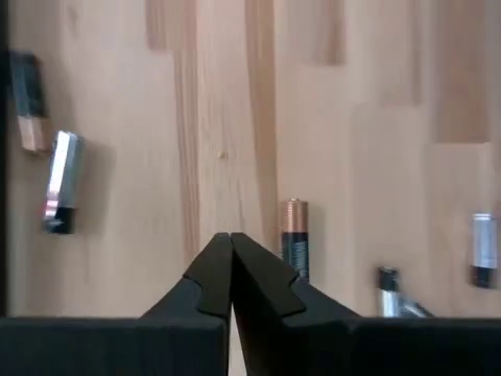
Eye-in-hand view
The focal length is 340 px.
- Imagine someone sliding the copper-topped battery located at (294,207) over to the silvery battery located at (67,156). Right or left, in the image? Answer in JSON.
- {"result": "left"}
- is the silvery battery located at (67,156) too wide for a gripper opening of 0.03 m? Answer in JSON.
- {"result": false}
